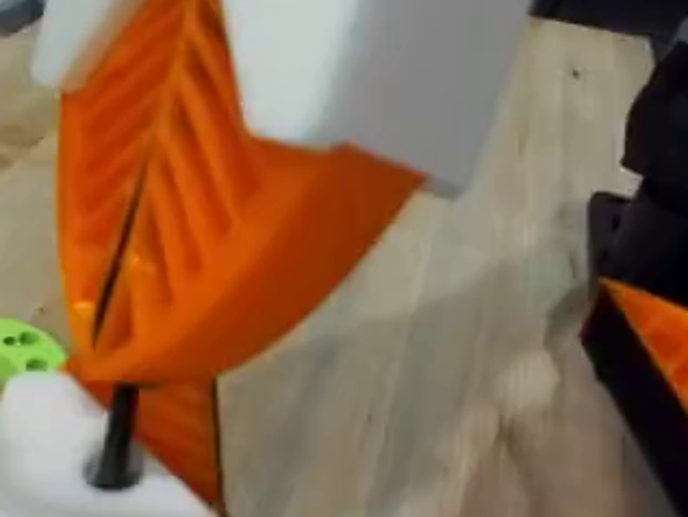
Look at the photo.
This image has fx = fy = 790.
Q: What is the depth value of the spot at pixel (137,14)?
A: The spot at pixel (137,14) sits about 156 mm away.
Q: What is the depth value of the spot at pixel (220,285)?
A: The spot at pixel (220,285) sits about 127 mm away.
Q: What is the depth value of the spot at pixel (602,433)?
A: The spot at pixel (602,433) sits about 411 mm away.
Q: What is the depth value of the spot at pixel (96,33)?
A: The spot at pixel (96,33) sits about 158 mm away.
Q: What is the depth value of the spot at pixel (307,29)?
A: The spot at pixel (307,29) sits about 111 mm away.
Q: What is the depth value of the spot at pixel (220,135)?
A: The spot at pixel (220,135) sits about 132 mm away.
